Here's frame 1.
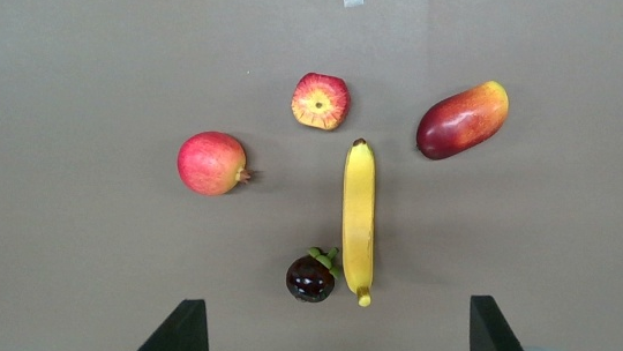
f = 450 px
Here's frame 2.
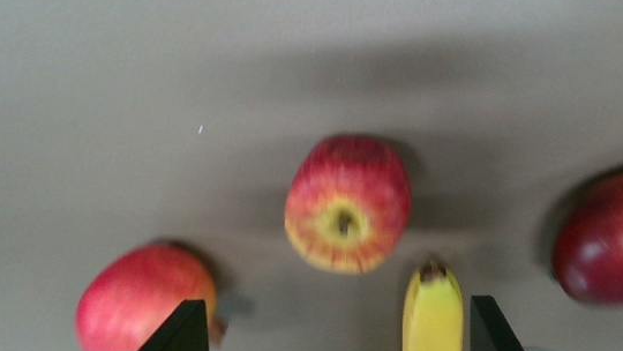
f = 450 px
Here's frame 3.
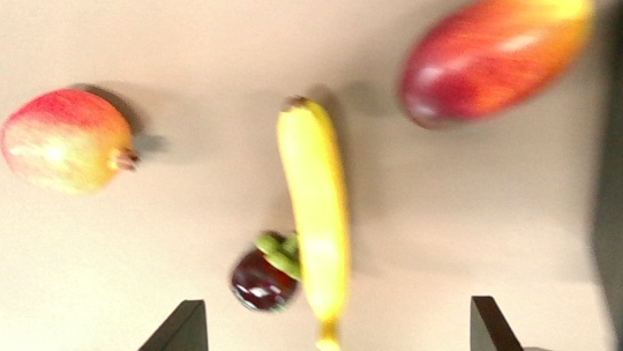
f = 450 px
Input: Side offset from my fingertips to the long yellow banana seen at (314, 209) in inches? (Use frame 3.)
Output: left: 1.2 inches
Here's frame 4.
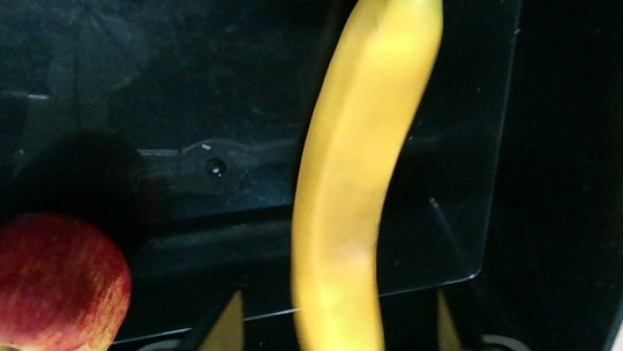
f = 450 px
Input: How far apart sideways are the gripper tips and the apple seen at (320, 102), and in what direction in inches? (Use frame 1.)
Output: left: 1.8 inches
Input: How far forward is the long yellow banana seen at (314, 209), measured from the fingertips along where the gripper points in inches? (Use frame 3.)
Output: about 6.8 inches
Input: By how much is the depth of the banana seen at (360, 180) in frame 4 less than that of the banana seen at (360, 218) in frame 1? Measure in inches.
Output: 14.3 inches
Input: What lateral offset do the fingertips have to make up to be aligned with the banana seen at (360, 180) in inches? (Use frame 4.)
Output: right: 0.3 inches
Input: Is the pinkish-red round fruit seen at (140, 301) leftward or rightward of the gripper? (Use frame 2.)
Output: left
